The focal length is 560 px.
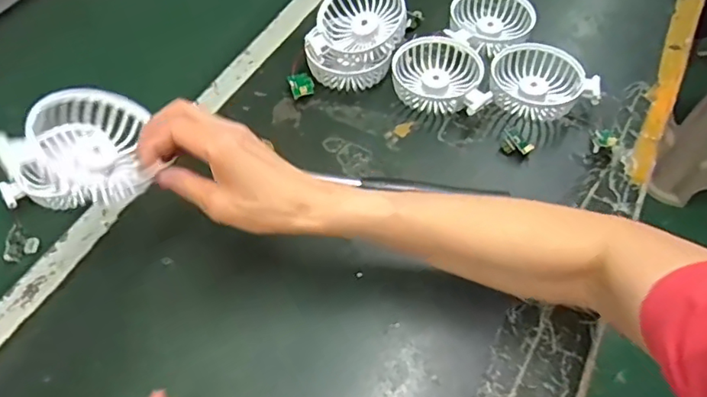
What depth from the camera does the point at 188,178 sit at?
0.397 m

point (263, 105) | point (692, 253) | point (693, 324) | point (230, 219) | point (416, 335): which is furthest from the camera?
point (263, 105)

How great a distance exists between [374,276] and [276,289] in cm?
8.0

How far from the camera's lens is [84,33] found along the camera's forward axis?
826 millimetres

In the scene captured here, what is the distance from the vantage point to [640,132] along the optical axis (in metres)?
0.553

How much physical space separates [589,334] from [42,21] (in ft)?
2.641

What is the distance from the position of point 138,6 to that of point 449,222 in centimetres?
69.6

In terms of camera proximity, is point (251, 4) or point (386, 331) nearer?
point (386, 331)

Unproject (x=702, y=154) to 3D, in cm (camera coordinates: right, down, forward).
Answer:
(77.3, -9.7, 123.6)

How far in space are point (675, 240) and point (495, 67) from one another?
29.0 cm

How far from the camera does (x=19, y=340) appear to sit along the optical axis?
43.1 cm

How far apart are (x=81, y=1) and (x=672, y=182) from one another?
4.185 feet

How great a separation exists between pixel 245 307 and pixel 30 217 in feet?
0.786

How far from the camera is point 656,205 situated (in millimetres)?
1312

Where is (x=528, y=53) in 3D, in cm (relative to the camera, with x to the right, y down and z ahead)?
(18.2, -15.1, 58.0)

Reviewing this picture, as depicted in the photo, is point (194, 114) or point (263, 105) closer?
point (194, 114)

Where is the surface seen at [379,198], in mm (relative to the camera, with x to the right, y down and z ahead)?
(18, 0, 396)

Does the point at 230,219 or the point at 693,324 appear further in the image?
the point at 230,219

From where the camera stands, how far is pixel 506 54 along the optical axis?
58.1cm

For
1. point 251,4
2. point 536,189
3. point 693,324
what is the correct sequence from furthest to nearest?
point 251,4, point 536,189, point 693,324

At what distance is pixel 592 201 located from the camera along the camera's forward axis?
0.503 meters

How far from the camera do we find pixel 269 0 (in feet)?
2.674

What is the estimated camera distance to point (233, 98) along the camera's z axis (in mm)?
582
